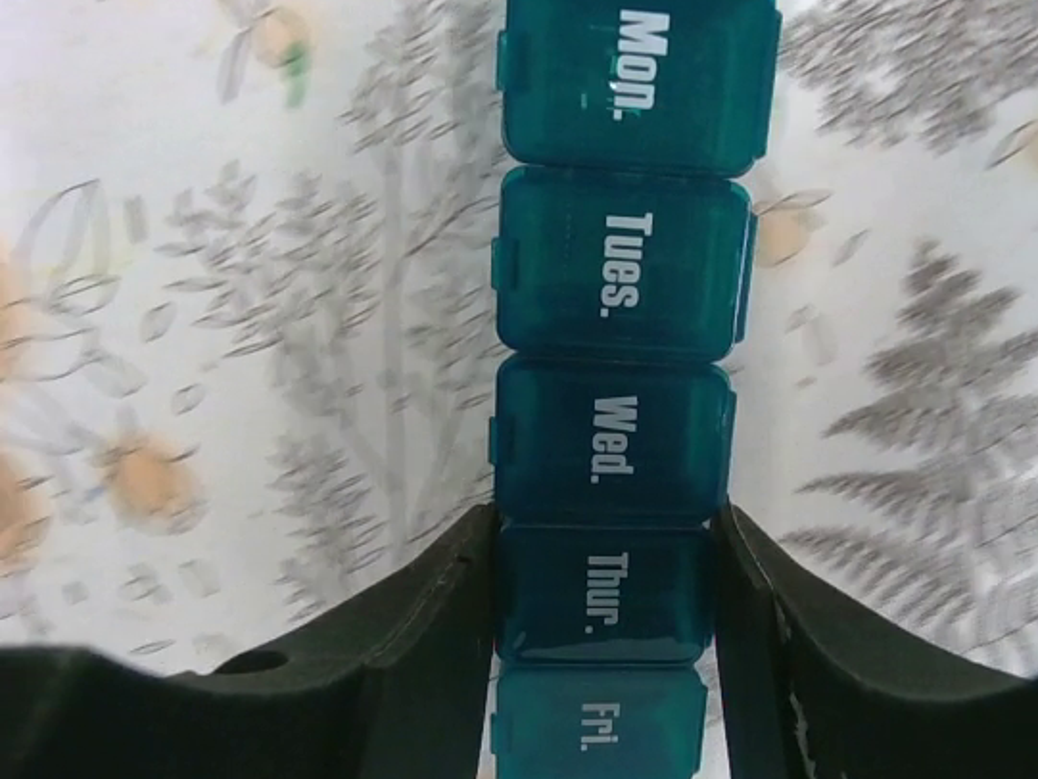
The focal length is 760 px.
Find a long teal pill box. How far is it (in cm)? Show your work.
Pixel: (634, 70)
Edge pixels: (500, 57), (772, 75)
Size in the image = √((772 − 500)² + (75 − 57)²) = 273 px
Physical size ≈ 4.1 cm
Depth = focal length × physical size ÷ size in the image = 760 × 4.1 ÷ 273 = 11.4 cm
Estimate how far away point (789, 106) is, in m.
0.132
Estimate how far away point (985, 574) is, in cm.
16.0
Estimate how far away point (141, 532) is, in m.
0.155
